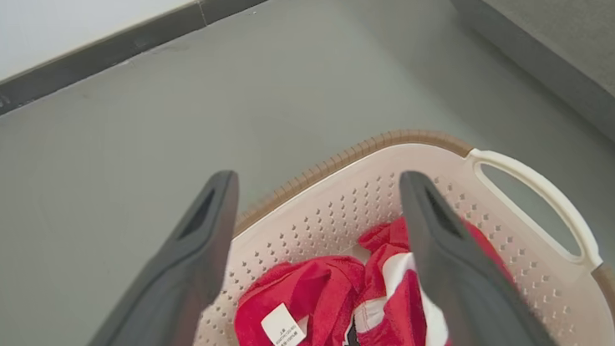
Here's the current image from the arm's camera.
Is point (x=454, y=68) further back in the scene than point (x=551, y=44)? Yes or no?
Yes.
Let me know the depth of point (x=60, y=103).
59.9 cm.
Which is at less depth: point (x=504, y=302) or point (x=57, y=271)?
Point (x=504, y=302).
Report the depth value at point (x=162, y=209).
49.4 cm.
